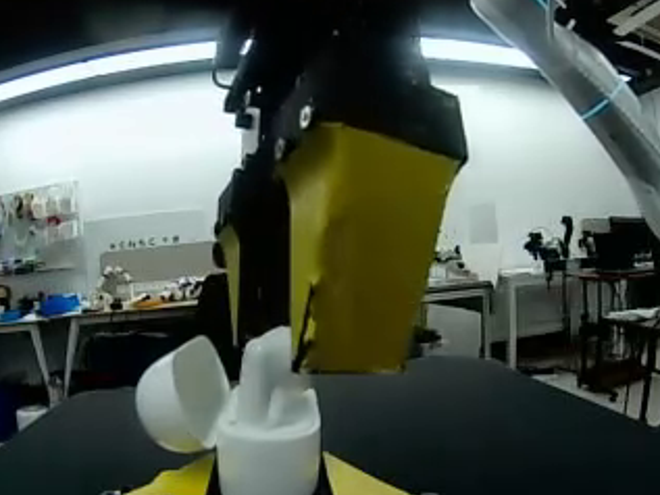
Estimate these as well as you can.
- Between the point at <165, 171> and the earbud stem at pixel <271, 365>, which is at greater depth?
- That would be the point at <165, 171>.
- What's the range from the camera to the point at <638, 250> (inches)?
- It's 126.0 inches away.
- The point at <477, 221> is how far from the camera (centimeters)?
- It's roughly 300.9 centimeters from the lens.
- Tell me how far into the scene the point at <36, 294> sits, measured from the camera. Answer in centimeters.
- About 275.0 centimeters from the camera.
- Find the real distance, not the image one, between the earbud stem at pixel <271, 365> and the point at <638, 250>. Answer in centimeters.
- It comes to 415.4 centimeters.
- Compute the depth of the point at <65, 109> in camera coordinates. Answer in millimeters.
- 2925 millimeters, roughly.
